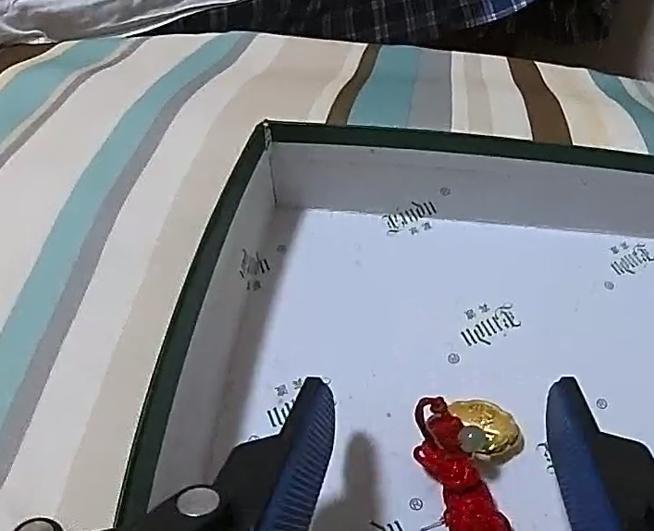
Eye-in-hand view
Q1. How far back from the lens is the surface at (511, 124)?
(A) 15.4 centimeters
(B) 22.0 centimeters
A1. (B)

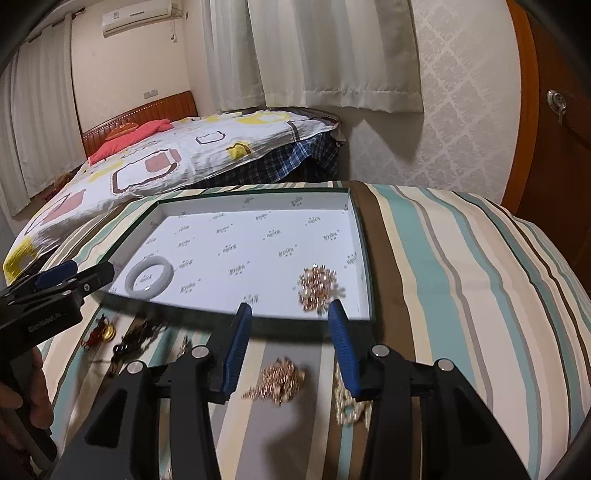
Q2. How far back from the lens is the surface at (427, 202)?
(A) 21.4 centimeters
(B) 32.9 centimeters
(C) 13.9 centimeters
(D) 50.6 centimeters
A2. (B)

